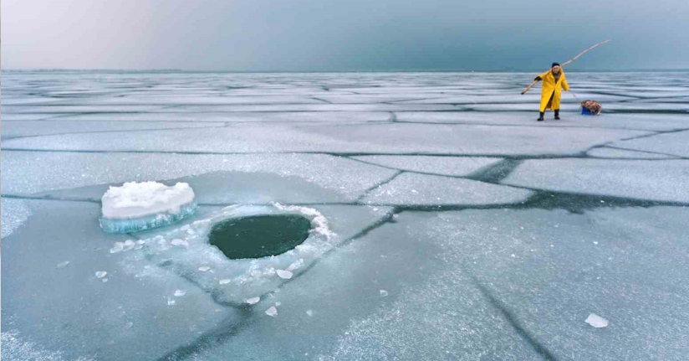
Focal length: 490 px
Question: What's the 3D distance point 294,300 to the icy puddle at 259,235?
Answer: 1.17 m

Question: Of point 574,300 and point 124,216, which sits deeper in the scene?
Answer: Point 124,216

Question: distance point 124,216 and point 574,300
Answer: 4.18 m

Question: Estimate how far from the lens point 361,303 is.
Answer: 3.75 m

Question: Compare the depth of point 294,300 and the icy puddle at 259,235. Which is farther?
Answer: The icy puddle at 259,235

